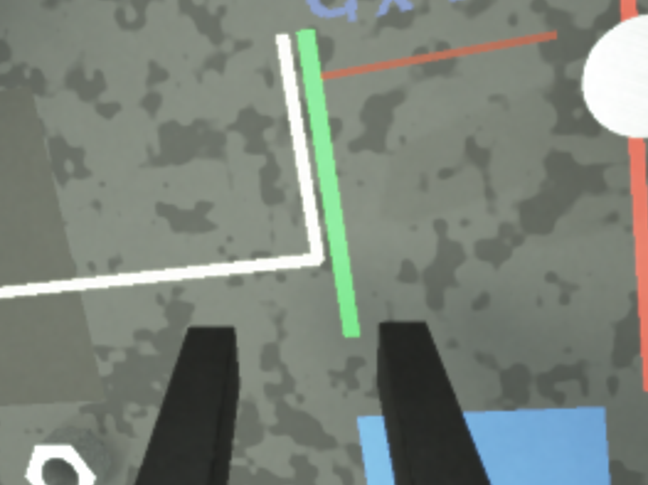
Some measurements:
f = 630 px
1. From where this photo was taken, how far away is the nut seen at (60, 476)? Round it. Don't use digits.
nineteen centimetres
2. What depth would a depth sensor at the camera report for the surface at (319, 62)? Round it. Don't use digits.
fifteen centimetres
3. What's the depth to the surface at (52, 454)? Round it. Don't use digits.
eighteen centimetres
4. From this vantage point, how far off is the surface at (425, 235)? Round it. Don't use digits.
fifteen centimetres
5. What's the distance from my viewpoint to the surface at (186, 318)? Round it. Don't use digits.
seventeen centimetres
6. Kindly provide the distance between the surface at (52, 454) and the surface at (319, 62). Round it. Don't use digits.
thirteen centimetres
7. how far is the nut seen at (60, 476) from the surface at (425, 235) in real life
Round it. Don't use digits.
thirteen centimetres
